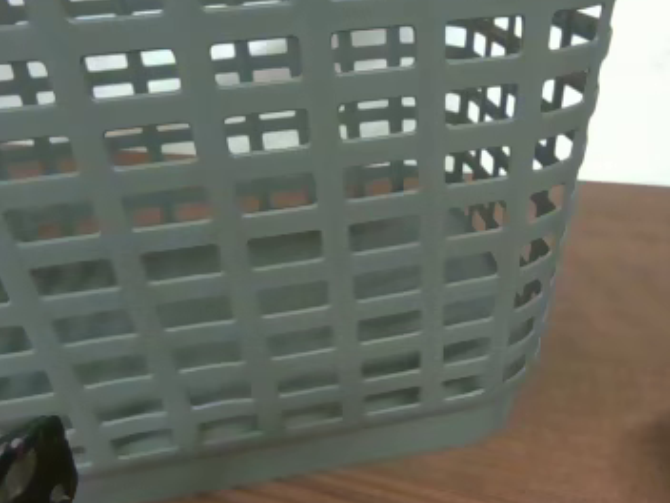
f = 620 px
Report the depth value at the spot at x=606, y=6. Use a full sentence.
The spot at x=606, y=6 sits 189 mm from the camera.

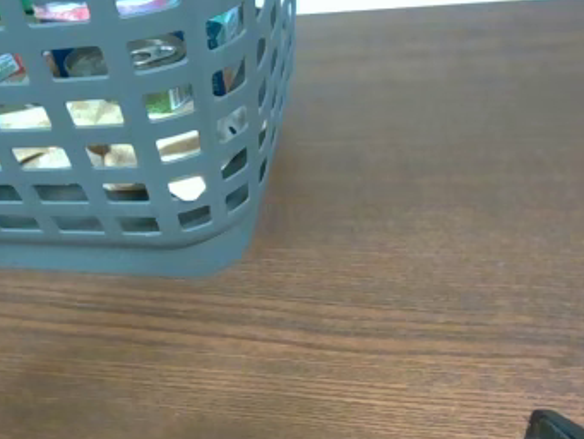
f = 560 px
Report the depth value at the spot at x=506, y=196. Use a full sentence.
The spot at x=506, y=196 sits 352 mm from the camera.

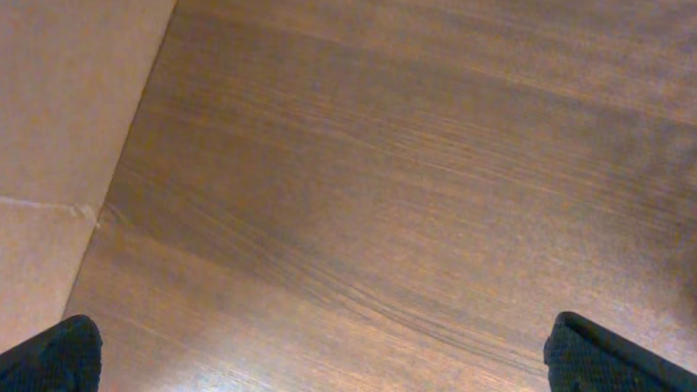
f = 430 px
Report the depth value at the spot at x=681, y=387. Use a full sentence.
The spot at x=681, y=387 sits 69 mm from the camera.

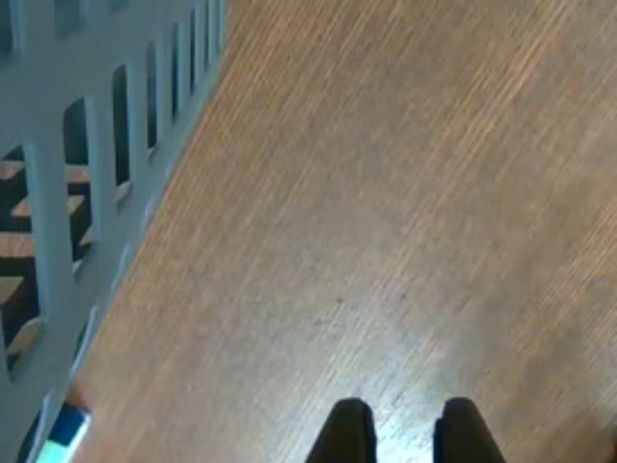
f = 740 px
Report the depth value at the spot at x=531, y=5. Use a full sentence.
The spot at x=531, y=5 sits 271 mm from the camera.

